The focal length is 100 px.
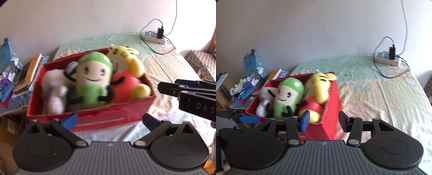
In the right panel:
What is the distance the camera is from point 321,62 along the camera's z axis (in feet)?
2.346

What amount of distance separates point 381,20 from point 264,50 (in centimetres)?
95.6

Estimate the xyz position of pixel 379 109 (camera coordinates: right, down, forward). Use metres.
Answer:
(0.192, 0.076, 0.310)

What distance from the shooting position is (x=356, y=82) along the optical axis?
0.452m

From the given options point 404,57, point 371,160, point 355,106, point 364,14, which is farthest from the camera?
point 404,57

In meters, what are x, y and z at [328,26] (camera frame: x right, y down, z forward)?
(0.030, -0.399, 0.581)

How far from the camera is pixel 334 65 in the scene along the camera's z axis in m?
0.635

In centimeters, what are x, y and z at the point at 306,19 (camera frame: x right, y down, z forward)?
(-11.9, -45.8, 56.8)

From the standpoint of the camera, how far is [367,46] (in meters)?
0.612

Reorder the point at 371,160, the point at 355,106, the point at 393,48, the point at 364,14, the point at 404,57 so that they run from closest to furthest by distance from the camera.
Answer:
the point at 371,160, the point at 355,106, the point at 393,48, the point at 364,14, the point at 404,57

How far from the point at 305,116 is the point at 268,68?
37.66 inches

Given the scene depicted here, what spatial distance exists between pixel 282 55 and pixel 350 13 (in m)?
0.613

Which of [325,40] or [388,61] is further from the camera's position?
[325,40]

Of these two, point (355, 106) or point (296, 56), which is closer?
point (355, 106)

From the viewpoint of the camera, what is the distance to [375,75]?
455 millimetres

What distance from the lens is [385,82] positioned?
40.0 centimetres

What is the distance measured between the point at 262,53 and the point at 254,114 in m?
0.716

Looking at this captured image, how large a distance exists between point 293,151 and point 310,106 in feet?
0.604

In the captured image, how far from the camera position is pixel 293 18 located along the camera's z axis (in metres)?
0.570

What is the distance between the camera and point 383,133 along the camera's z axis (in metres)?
0.060

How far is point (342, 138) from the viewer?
0.888 ft

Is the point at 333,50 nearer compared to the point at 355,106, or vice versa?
the point at 355,106

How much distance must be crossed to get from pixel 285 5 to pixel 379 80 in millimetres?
762
